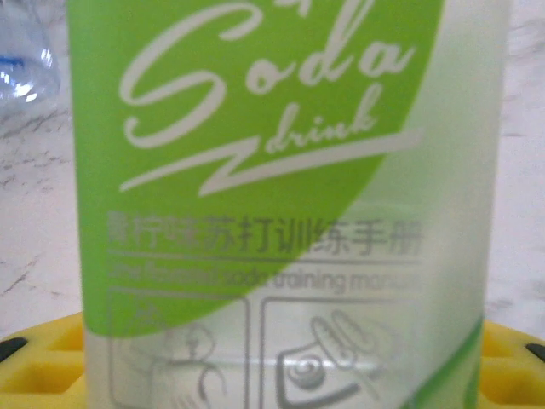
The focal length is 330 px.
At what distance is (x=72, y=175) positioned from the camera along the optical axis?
0.507ft

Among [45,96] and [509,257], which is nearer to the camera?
[45,96]

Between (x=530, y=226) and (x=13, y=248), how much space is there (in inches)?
10.55

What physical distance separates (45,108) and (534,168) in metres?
0.26

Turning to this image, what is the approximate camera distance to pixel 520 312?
0.18m

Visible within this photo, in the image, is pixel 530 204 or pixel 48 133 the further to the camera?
pixel 530 204

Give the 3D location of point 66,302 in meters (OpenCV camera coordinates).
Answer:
(-0.093, 0.045, 0.151)

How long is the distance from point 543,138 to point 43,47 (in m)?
0.27

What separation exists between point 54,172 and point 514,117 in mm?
248

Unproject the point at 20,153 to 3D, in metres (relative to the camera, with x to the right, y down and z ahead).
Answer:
(-0.115, -0.023, 0.152)

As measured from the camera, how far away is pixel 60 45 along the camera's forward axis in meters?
0.16

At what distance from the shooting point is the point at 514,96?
19.3cm

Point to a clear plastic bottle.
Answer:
[281,171]

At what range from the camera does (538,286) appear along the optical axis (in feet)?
0.61

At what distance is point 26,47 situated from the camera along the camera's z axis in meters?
0.15

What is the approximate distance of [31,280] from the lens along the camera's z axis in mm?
149

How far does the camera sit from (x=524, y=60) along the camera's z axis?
19.5 centimetres

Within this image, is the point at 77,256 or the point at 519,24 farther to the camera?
the point at 519,24
